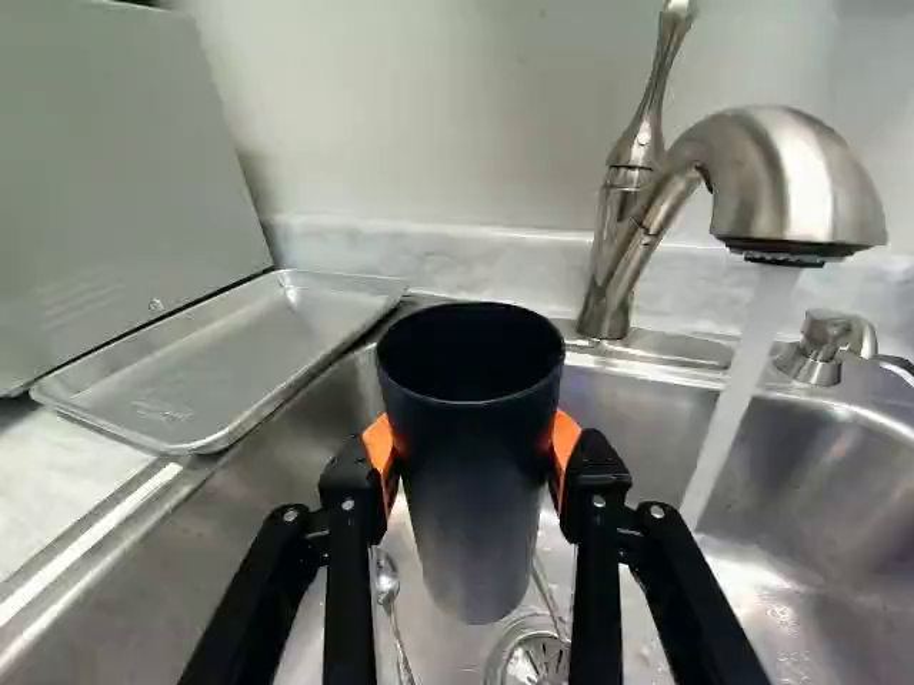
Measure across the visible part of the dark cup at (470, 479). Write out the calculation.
Actual size ≈ 16.0 cm
Edge pixels: (470, 303), (470, 622)
Size in the image = 622 − 303 = 319 px
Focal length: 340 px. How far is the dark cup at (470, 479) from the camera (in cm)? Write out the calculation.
Distance = focal length × actual size ÷ size in the image = 340 × 16.0 ÷ 319 = 17.1 cm
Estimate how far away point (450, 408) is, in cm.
10.1
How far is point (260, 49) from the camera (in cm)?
41.6
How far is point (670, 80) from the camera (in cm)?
32.4
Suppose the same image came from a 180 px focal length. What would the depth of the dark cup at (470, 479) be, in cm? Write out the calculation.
Distance = focal length × actual size ÷ size in the image = 180 × 16.0 ÷ 319 = 9.0 cm
